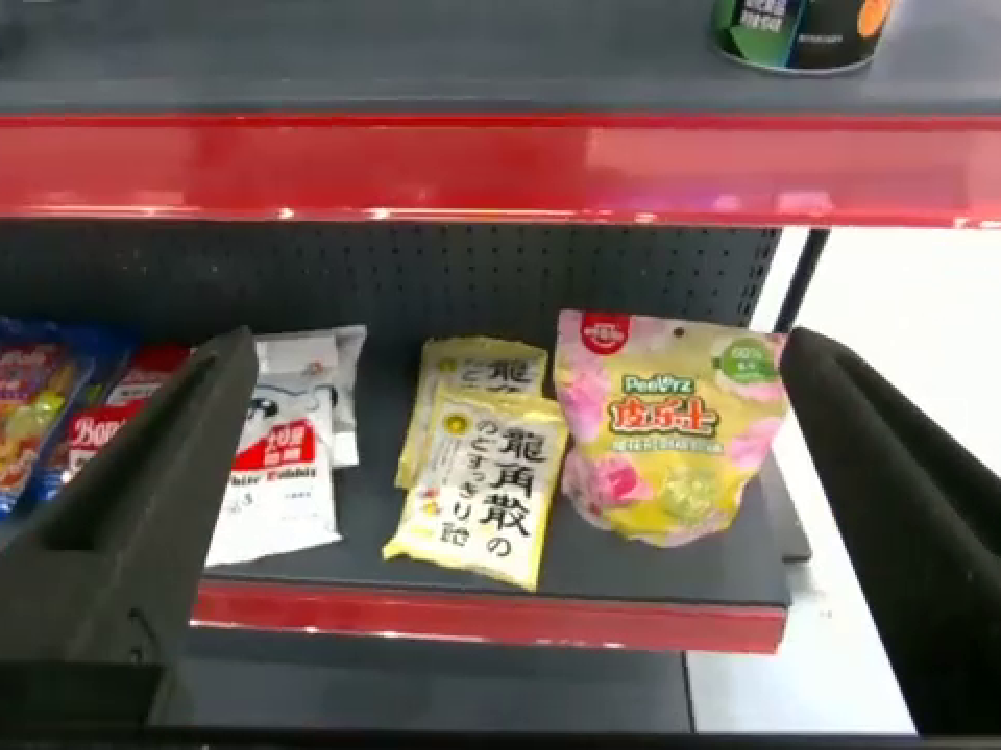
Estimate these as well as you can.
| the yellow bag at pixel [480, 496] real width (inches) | 4.6 |
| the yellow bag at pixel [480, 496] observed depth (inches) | 23.5 |
